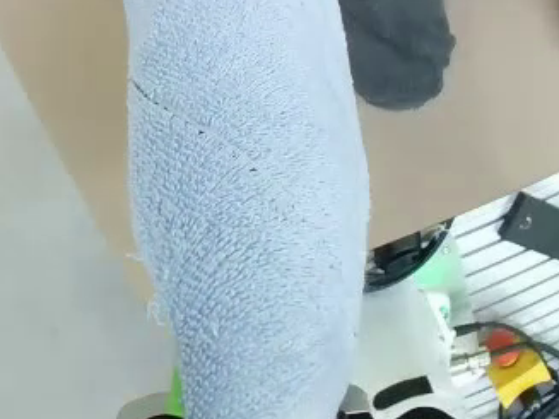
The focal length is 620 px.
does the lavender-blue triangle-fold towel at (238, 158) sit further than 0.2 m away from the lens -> No
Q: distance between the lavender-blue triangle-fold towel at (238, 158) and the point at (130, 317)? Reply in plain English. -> Roughly 1.569 m in a straight line.
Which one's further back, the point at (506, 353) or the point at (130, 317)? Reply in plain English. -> The point at (130, 317) is further.
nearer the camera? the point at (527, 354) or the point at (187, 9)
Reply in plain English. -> I'd say the point at (187, 9).
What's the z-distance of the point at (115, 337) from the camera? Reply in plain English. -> 1.640 m.
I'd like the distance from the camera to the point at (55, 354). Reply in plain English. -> 1.647 m, roughly.
